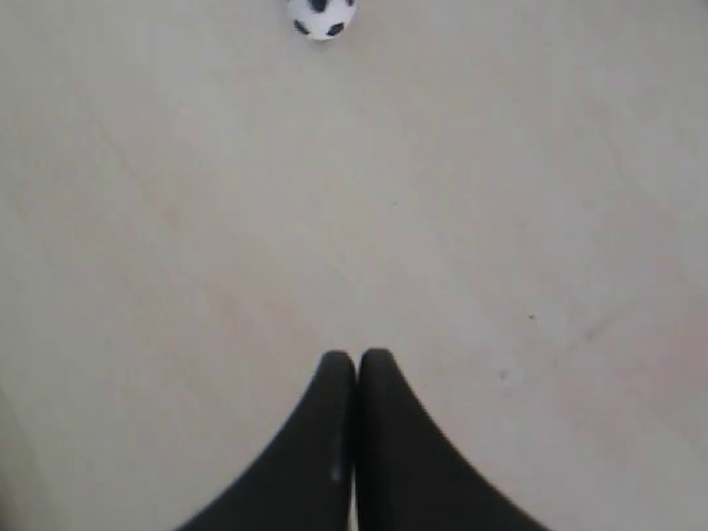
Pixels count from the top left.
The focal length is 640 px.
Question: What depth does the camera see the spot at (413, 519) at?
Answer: It's about 6.8 cm away.

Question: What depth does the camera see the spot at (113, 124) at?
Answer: It's about 32.9 cm away.

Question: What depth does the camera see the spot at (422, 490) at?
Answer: It's about 7.5 cm away.

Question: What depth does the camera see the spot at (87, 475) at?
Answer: It's about 30.1 cm away.

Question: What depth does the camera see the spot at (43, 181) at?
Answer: It's about 32.1 cm away.

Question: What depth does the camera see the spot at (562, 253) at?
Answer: It's about 34.0 cm away.

